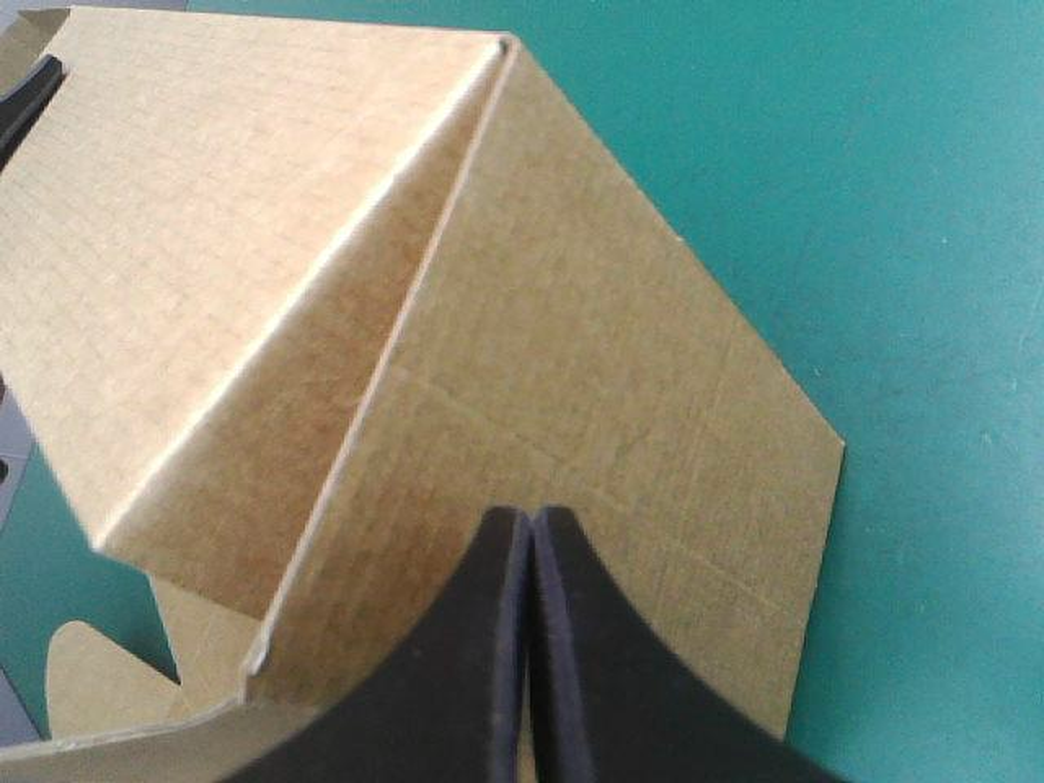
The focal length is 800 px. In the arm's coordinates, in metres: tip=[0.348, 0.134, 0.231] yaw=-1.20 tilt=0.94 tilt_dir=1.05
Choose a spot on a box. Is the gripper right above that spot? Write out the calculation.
Box: pixel (361, 294)
Spot straight below the gripper: (870, 598)
Gap right in the picture ≈ -0.003 m
Gap up in the picture ≈ 0.034 m
Picture right, in the arm's axes = (cos(yaw), sin(yaw)) = (cos(-1.20), sin(-1.20)) = (0.362, -0.932)
Picture up, in the arm's axes = (-sin(yaw), cos(yaw)) = (0.932, 0.362)
Move = gap right × picture right + gap up × picture up = -0.003 × (0.362, -0.932) + 0.034 × (0.932, 0.362) = (0.031, 0.015) m
Goal = tip + move = (0.348, 0.134) + (0.031, 0.015) = (0.379, 0.149) m
Distance to move = √(0.031² + 0.015²) = 0.034 m
Lined up (within 0.02 m)? 0.034 ≥ 0.02, so no
